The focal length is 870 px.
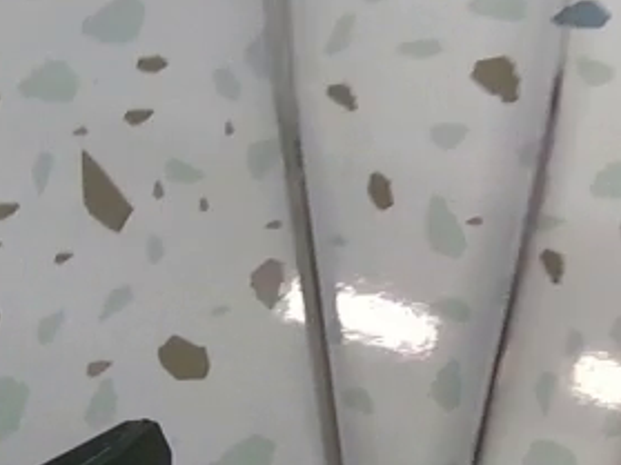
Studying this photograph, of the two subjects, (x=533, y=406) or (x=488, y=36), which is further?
(x=488, y=36)

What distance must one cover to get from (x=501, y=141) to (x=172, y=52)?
126 mm

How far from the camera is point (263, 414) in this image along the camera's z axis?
0.979 ft

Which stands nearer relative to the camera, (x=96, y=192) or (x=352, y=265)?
(x=352, y=265)

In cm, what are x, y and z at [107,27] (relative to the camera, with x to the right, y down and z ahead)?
(-7.3, -7.5, 34.4)

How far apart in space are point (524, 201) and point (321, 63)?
3.52 inches

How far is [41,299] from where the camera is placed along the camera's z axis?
324 mm

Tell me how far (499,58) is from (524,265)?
76 mm

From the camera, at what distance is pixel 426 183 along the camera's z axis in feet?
1.001

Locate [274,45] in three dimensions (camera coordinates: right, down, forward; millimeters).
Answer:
(-12, -68, 329)

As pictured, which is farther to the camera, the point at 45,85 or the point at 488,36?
the point at 45,85

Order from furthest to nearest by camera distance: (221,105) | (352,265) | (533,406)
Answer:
(221,105)
(352,265)
(533,406)

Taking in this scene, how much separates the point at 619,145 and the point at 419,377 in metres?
0.107

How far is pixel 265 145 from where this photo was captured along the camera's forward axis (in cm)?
32.0

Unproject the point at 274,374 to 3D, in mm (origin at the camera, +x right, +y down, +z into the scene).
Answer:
(-12, 49, 301)

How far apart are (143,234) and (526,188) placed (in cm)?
13.6

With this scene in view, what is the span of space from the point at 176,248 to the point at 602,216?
14.9cm

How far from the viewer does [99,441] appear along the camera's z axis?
0.134m

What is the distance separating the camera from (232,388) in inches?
11.91

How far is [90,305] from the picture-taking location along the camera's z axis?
320mm

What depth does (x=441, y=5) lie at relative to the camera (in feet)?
1.048

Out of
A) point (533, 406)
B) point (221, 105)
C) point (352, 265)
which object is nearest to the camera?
point (533, 406)

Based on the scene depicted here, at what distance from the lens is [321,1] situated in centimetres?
32.9
